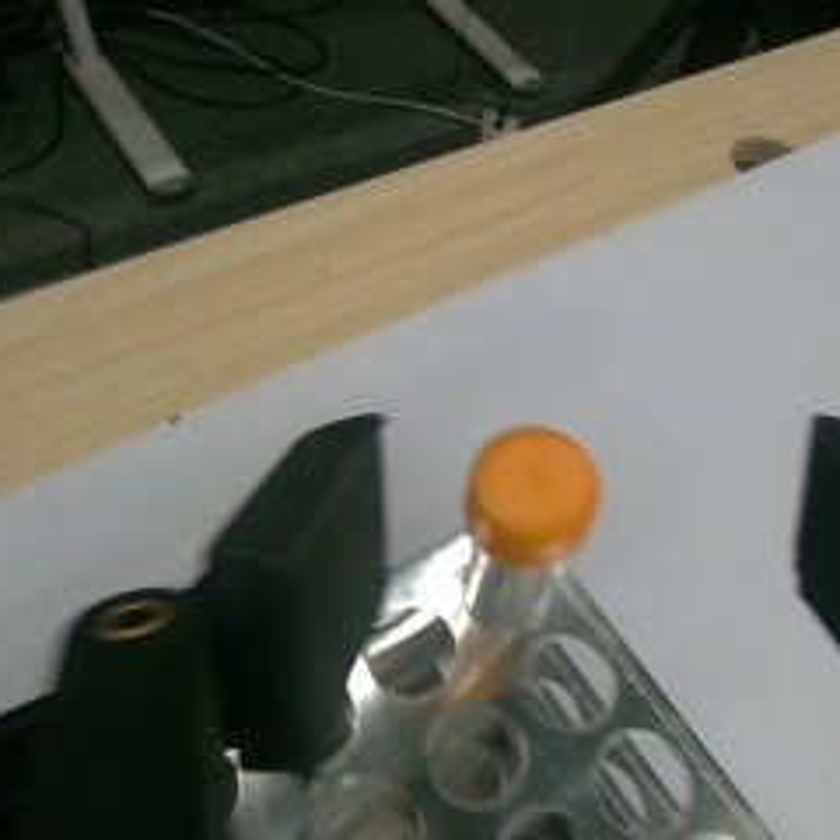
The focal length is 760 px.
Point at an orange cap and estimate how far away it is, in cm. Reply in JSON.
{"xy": [533, 481], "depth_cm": 12.0}
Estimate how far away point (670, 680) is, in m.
0.235
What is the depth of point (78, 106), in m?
1.300
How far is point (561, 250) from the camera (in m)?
0.335
